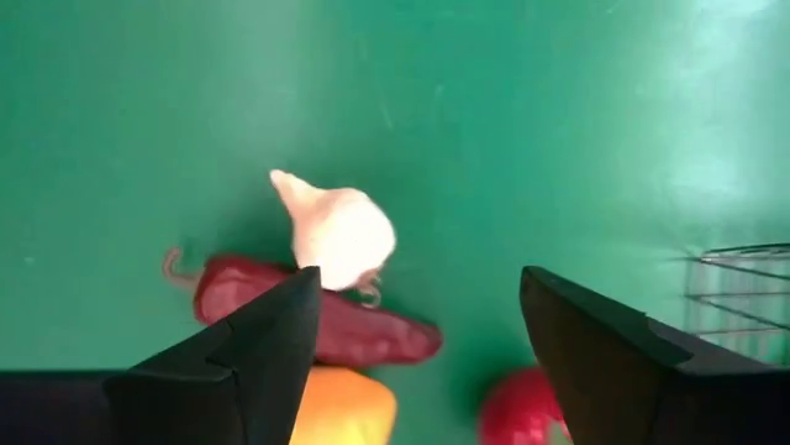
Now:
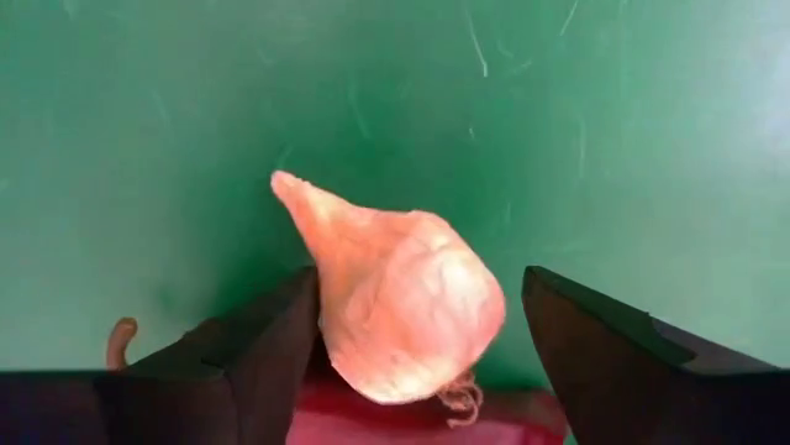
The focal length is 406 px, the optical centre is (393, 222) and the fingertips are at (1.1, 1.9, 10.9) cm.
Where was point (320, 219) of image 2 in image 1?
[296, 195]
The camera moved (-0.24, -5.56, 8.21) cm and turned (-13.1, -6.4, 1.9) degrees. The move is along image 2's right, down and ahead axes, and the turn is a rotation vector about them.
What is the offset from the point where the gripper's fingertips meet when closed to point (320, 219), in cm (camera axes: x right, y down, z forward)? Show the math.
Same point in image 1: (296, 195)
Lens distortion: small
Without the rotation = (296, 195) rotated by (13.1, 6.4, -1.9) degrees = (338, 103)
Parallax in y = 103 − 219 = -116 px
Pixels from centre = 103 − 222 = -119 px
Depth = (focal length × move down − pixels from centre × move ahead) / parallax = (406 × (-5.56) − (-119) × 8.21) / (-116) = (-2257.36 − (-976.99)) / (-116) = -1280.37 / (-116) = 11.0 cm
Right of the camera = (x − centre x) × depth / focal length = (320 − 393) × 11.0 / 406 = -2.0 cm
Down from the camera = (y − centre y) × depth / focal length = (219 − 222) × 11.0 / 406 = -0.1 cm
Offset = (right, down, depth) − fingertips = (-2.0, -0.1, 11.0) − (1.1, 1.9, 10.9) = (-3.1, -2.0, 0.1) cm
Between the fingers? maybe
